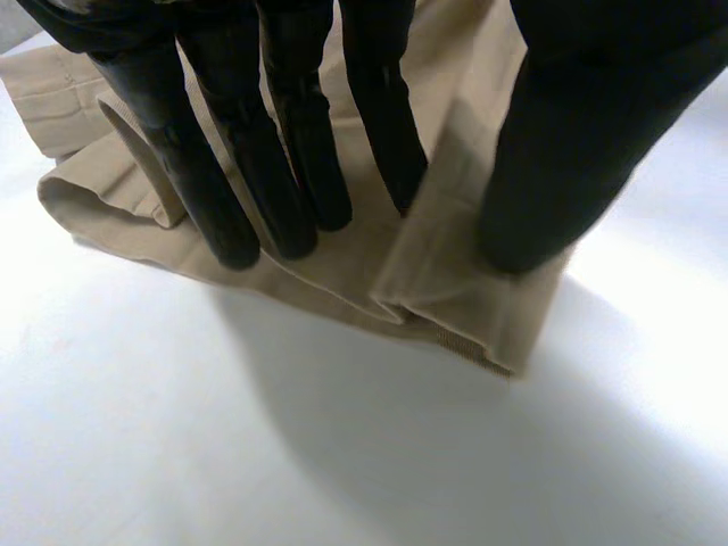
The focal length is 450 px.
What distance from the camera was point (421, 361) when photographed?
9.68 inches

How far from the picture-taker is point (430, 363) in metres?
0.245
